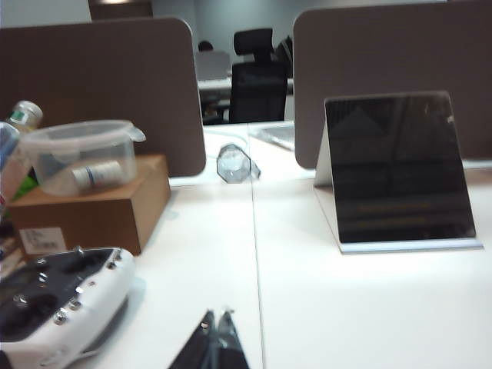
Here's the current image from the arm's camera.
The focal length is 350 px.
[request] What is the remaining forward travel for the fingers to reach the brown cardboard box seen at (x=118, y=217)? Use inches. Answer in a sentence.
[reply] Ignoring sideways offset, the brown cardboard box seen at (x=118, y=217) is ahead of the fingertips along the gripper's axis by 13.8 in.
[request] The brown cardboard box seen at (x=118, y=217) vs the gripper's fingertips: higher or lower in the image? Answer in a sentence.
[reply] The brown cardboard box seen at (x=118, y=217) is higher in the image.
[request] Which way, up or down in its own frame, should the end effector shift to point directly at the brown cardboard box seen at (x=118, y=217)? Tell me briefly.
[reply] Move down.
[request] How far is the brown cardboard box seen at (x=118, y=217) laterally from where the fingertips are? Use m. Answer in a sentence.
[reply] With respect to the gripper tips, the lateral displacement of the brown cardboard box seen at (x=118, y=217) is 0.186 m left.
